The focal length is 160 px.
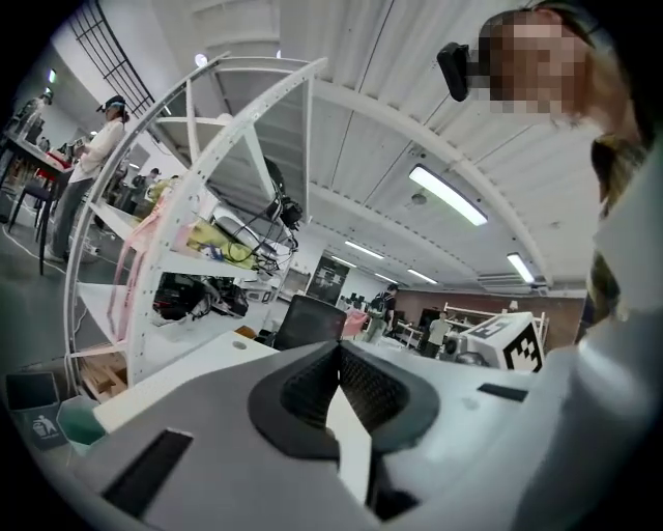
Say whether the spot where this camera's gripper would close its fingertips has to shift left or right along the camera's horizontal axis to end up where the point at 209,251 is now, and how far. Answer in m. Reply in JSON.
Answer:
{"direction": "left", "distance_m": 0.513}

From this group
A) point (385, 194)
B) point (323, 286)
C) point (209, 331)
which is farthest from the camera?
point (323, 286)

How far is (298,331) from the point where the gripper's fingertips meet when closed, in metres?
1.144

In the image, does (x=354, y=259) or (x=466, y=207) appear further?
(x=354, y=259)

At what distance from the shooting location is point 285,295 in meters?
4.856

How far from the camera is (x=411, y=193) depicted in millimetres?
2166

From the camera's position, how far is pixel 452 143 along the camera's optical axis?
3.831 feet

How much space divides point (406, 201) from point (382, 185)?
508mm

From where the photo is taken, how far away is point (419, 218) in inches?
104.41

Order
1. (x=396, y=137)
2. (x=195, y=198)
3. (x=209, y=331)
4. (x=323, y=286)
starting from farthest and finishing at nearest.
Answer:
(x=323, y=286) > (x=396, y=137) > (x=209, y=331) > (x=195, y=198)

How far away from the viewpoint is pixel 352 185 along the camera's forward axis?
2.566m

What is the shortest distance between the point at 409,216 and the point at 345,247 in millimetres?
2357

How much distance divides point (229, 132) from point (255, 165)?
0.639 ft

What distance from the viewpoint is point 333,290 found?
4.605 metres

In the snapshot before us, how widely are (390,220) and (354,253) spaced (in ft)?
6.020

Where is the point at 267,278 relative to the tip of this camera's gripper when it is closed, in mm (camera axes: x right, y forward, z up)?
(-466, 916, -62)

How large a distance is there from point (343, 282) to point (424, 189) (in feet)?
10.966

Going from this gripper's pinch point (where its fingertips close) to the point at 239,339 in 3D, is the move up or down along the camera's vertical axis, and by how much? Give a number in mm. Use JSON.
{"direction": "down", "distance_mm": 273}

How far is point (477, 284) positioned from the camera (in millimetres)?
3639

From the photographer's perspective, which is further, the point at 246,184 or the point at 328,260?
the point at 328,260

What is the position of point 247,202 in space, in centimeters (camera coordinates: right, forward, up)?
(-61.1, 97.6, 41.4)

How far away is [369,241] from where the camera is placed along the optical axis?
446.8 centimetres

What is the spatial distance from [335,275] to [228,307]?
12.550 ft

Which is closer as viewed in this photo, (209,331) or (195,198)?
(195,198)

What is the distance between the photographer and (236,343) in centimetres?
51.6

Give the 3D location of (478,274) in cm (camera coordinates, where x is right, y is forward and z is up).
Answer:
(390.8, 337.0, -34.3)

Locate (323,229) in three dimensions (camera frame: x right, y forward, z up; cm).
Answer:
(-33.5, 484.4, 100.8)
